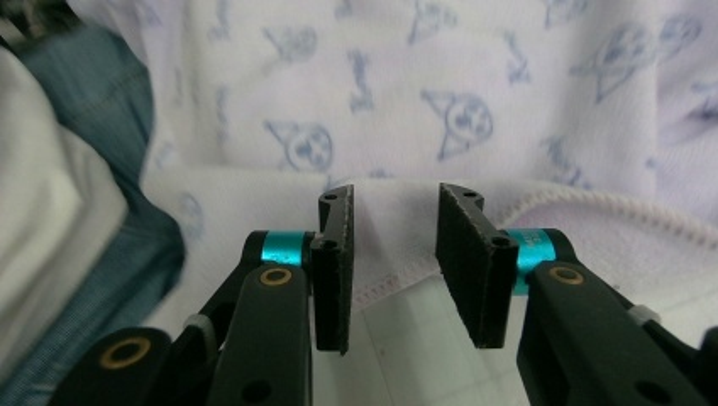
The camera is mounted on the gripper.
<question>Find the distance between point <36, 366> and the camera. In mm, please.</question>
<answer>202 mm or so.</answer>
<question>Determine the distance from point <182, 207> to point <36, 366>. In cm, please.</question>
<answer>Close to 13.9 cm.</answer>
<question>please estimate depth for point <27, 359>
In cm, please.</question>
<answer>20.3 cm.</answer>
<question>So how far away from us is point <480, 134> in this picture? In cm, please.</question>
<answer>Approximately 14.8 cm.</answer>
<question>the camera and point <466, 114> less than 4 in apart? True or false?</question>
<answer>false</answer>
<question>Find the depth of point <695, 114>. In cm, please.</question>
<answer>Looks like 13.0 cm.</answer>
